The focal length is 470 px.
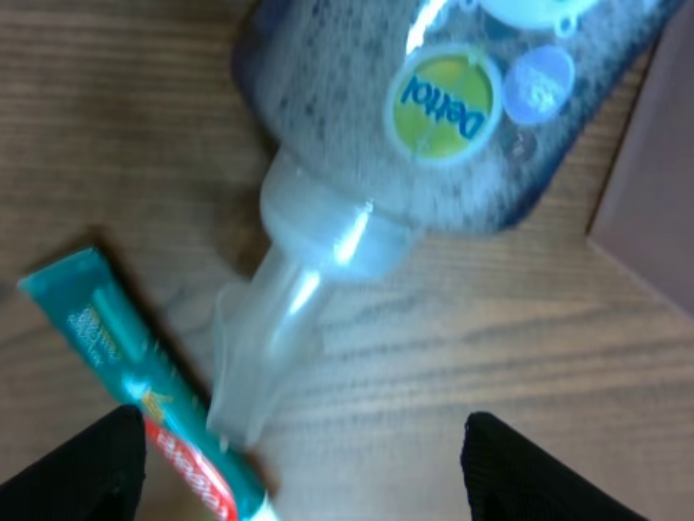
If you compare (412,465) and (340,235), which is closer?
(340,235)

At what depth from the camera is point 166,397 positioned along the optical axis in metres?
0.161

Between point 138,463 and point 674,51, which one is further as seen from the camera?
point 674,51

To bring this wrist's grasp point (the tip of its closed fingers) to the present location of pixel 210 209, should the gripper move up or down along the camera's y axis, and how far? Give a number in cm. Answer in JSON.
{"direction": "up", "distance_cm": 5.0}

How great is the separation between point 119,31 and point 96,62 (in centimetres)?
1.1

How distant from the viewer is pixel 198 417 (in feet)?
0.555

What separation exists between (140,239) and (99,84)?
0.048m

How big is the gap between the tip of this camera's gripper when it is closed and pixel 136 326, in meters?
0.086

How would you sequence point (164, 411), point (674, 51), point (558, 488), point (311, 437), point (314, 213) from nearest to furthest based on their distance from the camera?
point (558, 488) < point (314, 213) < point (674, 51) < point (164, 411) < point (311, 437)

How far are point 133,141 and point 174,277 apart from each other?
47 mm

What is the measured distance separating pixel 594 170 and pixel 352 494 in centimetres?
16.7

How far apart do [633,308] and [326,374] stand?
11.6 centimetres

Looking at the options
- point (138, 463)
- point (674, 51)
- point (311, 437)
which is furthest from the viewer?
point (311, 437)

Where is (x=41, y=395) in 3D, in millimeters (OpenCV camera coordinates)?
(-120, 53, 174)

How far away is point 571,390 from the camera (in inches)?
7.70

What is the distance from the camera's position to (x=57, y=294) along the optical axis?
0.478 ft

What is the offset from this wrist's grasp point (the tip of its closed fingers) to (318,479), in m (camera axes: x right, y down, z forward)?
(-0.004, 0.064, 0.114)

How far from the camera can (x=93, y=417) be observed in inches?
7.12

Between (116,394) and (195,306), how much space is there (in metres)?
0.042

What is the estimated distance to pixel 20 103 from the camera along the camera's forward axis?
4.98 inches

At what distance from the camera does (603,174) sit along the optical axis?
0.505 ft

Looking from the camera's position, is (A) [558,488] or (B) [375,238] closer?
(A) [558,488]

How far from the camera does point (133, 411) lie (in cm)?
8.6

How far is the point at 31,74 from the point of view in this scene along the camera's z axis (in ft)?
0.405

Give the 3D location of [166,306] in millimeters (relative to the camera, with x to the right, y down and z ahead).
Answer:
(-63, 16, 161)

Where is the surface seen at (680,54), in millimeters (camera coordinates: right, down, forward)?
(87, -54, 130)

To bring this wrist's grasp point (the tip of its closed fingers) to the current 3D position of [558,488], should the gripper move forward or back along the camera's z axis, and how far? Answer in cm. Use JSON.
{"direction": "back", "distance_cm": 2.9}
